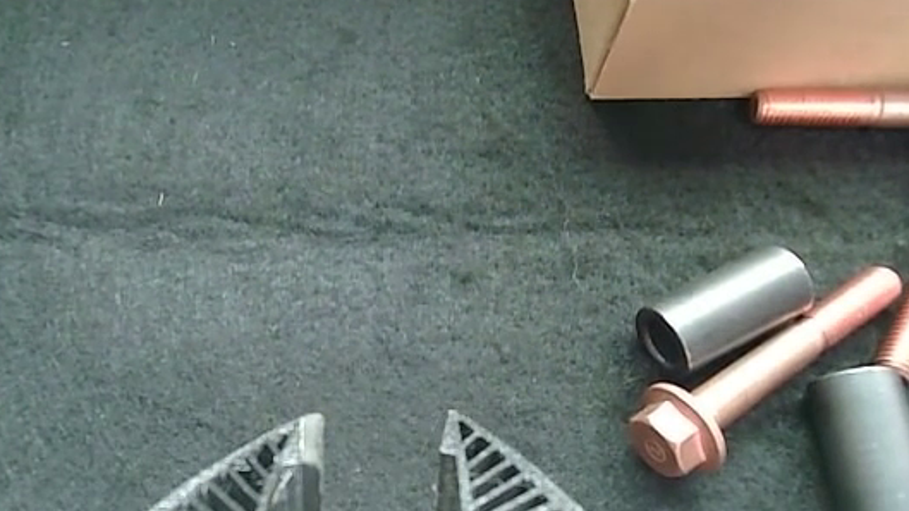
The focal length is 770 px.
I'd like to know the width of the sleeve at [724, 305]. 0.6 in
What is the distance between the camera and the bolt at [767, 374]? 6.1 in
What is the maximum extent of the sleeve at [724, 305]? 1.4 in
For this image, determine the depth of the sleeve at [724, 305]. 6.1 in
